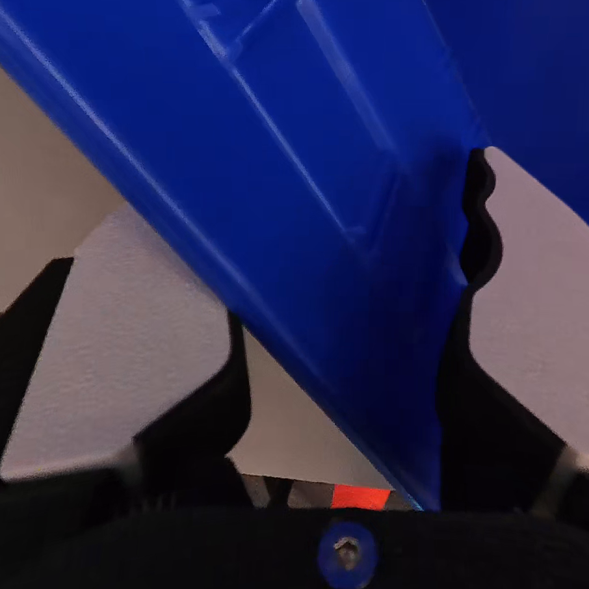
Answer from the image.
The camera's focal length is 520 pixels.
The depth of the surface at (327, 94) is 9.7 centimetres.
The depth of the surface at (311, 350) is 9.5 centimetres.
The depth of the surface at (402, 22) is 11.8 centimetres.
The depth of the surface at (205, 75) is 7.7 centimetres.
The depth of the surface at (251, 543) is 5.7 centimetres.
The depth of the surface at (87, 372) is 7.8 centimetres.
